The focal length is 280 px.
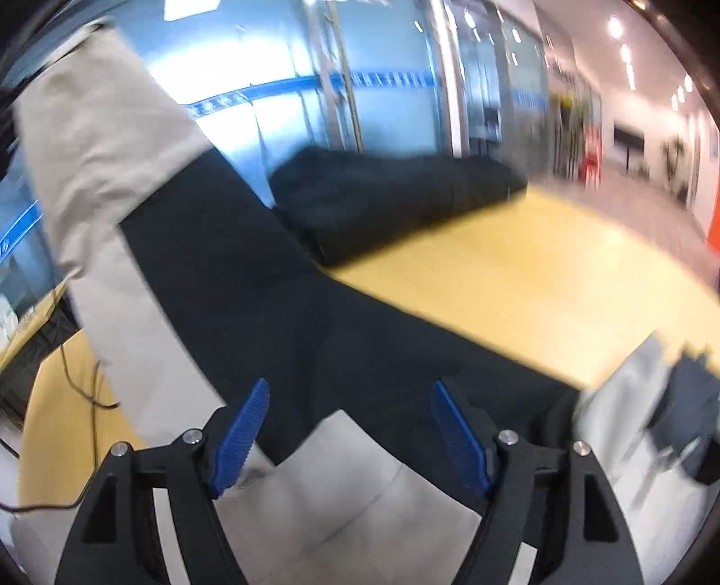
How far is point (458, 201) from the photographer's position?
37.0 cm

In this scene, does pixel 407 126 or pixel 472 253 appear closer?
pixel 472 253

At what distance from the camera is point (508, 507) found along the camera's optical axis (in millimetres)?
43

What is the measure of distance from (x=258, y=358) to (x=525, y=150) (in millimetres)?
3535

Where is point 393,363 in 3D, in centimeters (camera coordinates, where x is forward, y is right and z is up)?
(19.4, 3.2, -4.0)

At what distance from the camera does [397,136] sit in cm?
153.9

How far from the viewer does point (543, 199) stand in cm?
43.0

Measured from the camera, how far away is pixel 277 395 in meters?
0.19

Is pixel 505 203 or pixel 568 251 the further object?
pixel 505 203

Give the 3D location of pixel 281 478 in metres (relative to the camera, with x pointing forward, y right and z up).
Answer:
(0.140, -0.040, -0.103)

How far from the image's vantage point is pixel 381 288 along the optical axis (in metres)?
0.28

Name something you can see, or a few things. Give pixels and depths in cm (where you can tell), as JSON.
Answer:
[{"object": "black cable", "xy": [94, 426]}, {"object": "black panel", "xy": [270, 306], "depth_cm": 26.2}]

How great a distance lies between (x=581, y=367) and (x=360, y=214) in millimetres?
288

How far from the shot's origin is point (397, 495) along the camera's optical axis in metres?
0.12

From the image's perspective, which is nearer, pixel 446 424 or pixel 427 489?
pixel 446 424

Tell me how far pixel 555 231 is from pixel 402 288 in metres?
0.29

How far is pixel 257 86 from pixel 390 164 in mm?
1092

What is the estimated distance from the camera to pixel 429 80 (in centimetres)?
136.1
